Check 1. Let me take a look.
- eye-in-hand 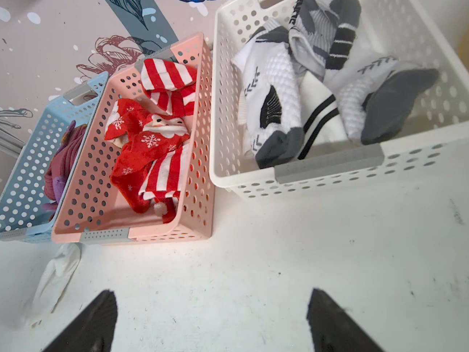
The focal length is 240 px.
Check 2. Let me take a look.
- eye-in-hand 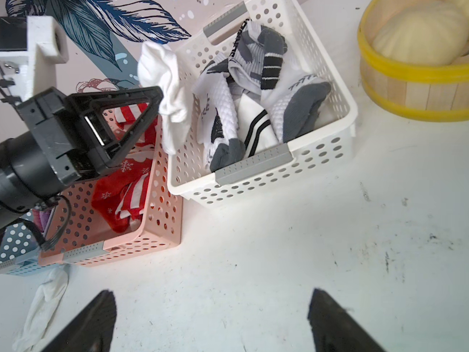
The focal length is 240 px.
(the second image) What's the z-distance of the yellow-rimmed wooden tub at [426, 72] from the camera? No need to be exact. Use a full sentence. Relative to the camera, the yellow-rimmed wooden tub at [426, 72] sits at a depth of 0.23 m.
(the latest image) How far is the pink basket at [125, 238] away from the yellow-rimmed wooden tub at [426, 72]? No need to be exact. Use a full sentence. From the pink basket at [125, 238] to the yellow-rimmed wooden tub at [426, 72] it is 0.34 m.
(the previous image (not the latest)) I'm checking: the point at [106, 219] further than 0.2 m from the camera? yes
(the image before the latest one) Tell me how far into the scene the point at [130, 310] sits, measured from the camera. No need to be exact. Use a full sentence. The distance between the lens and the point at [130, 310] is 0.31 m.
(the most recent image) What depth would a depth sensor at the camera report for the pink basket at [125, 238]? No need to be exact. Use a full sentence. The estimated depth of the pink basket at [125, 238] from the camera is 0.28 m.
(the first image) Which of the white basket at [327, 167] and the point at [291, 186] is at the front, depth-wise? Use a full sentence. For the white basket at [327, 167] versus the point at [291, 186], closer to the camera is the white basket at [327, 167].
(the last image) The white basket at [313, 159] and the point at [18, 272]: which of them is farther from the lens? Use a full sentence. For the white basket at [313, 159] versus the point at [18, 272], the deeper object is the point at [18, 272].
